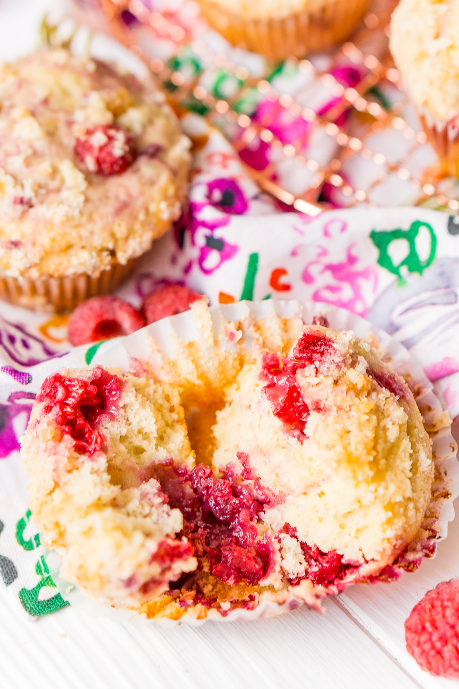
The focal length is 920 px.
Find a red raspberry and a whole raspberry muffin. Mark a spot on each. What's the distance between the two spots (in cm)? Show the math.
Red raspberry: pixel (102, 320), depth ≈ 27.5 cm
Whole raspberry muffin: pixel (242, 468), depth ≈ 22.7 cm
Offset in the image plane ≈ 5.6 cm
Depth offset = 27.5 - 22.7 = 4.8 cm
Straight-line distance = √(offset in the image plane² + depth offset²) = √(5.6² + 4.8²) = 7.4 cm
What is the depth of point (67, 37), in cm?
31.1
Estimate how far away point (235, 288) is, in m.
0.28
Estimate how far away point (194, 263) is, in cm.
28.7
